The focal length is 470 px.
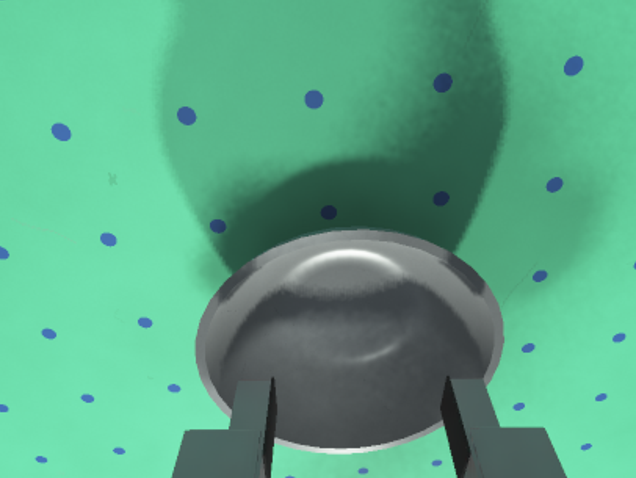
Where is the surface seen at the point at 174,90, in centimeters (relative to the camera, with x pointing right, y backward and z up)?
(-3.9, -12.9, 4.0)

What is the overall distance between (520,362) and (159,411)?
0.498ft

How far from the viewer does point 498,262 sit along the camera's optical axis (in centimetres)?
16.2

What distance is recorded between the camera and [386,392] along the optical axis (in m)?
0.175

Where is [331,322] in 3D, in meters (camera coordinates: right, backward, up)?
(0.005, -0.169, -0.030)

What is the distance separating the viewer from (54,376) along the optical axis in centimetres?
18.6

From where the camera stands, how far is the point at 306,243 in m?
0.122

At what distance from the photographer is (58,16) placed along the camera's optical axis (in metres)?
0.120

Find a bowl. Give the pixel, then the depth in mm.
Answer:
(350, 336), 173 mm

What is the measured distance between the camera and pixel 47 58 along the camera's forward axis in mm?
125

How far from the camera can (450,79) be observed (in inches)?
5.08

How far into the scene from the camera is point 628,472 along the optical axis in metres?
0.232

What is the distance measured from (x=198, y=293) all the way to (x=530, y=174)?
117 millimetres
